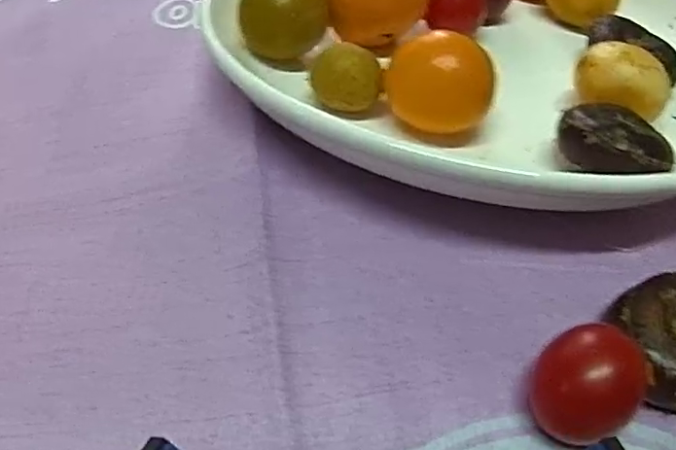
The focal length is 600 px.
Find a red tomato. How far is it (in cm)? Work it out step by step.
Pixel: (593, 370)
Endpoints: (548, 434), (625, 334)
Span in the image = √((625 - 548)² + (434 - 334)²) = 126 px
Actual span ≈ 3.0 cm
Depth = focal length × actual span / span in the image = 600 × 3.0 / 126 = 14.3 cm
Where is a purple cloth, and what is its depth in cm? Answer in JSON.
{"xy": [16, 243], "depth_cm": 17.5}
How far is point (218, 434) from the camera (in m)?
0.141
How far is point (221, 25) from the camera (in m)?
0.215
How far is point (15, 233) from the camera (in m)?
0.177
